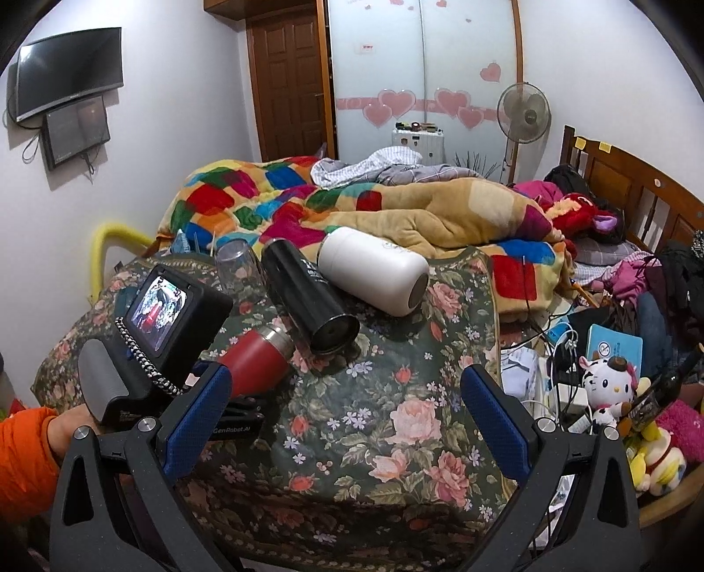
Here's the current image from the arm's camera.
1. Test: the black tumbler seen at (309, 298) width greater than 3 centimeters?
yep
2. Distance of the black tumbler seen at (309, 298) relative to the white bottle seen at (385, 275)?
9.1 centimeters
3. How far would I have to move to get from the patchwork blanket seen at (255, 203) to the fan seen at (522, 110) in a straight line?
161.6 centimeters
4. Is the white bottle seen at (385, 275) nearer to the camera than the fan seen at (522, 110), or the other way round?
the white bottle
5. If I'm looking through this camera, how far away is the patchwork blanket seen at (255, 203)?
90.3 centimeters
